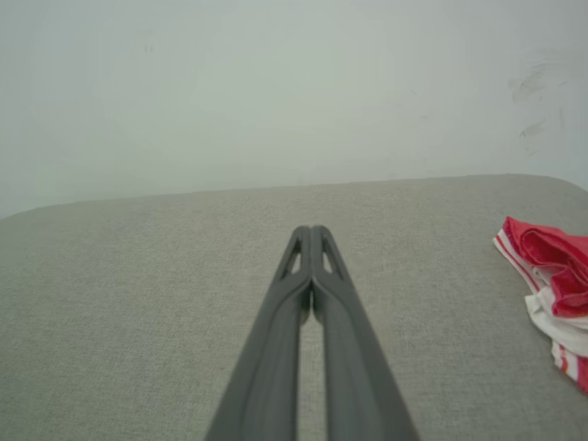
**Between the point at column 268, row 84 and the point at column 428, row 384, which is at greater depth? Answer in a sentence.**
Of the point at column 268, row 84 and the point at column 428, row 384, the one farther from the camera is the point at column 268, row 84.

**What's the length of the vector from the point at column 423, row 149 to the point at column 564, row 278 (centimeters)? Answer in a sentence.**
The point at column 423, row 149 and the point at column 564, row 278 sit about 44.8 centimeters from each other.

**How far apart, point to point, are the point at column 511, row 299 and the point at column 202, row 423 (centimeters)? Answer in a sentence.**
The straight-line distance between the point at column 511, row 299 and the point at column 202, row 423 is 27.2 centimeters.

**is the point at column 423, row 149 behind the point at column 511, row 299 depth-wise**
Yes

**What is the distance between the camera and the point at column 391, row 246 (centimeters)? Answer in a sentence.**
In camera coordinates, the point at column 391, row 246 has a depth of 33.3 centimeters.

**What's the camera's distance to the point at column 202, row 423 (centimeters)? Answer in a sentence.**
The point at column 202, row 423 lies at roughly 21.3 centimeters from the camera.

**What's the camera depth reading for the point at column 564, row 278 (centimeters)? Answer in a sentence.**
In camera coordinates, the point at column 564, row 278 has a depth of 22.0 centimeters.

